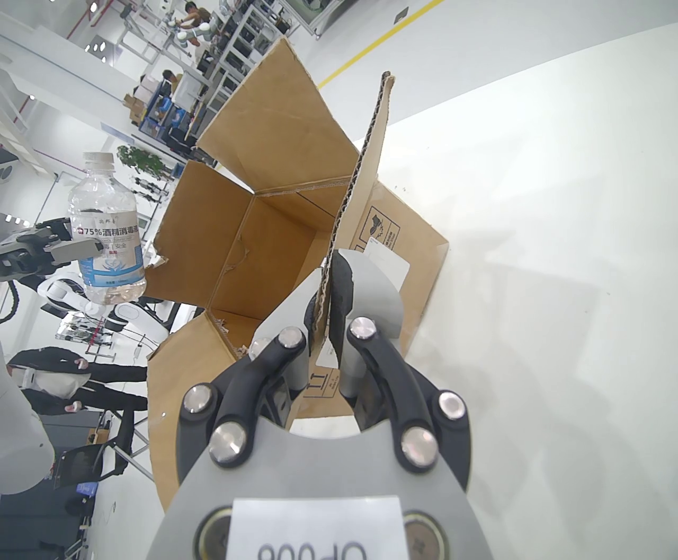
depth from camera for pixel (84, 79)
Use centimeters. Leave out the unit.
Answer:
421.6
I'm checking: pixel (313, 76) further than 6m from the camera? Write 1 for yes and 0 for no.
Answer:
0
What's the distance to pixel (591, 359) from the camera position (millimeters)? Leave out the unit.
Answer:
195
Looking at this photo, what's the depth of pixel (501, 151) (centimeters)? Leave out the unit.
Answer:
31.0
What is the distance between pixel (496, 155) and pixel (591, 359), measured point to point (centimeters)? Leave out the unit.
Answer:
25.3
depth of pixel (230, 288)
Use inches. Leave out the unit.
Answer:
15.4
